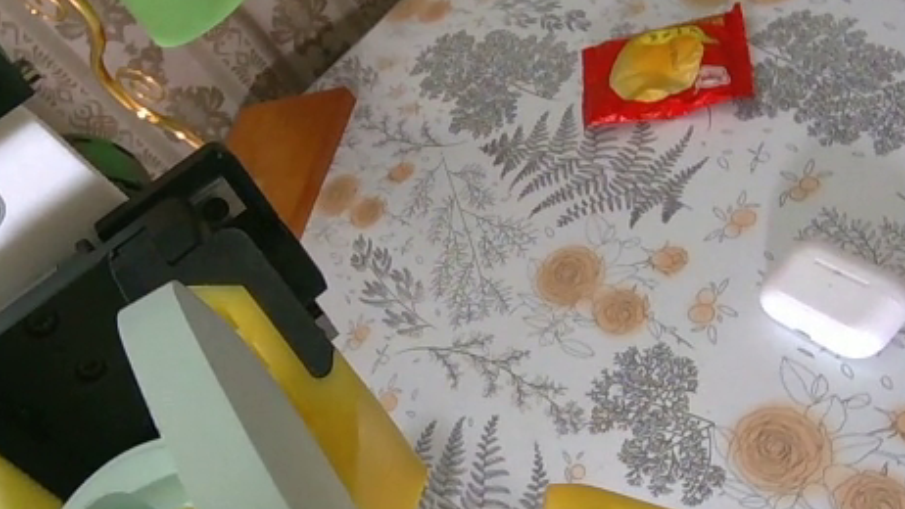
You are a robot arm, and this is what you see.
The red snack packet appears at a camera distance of 473mm.
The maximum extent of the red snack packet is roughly 101mm.
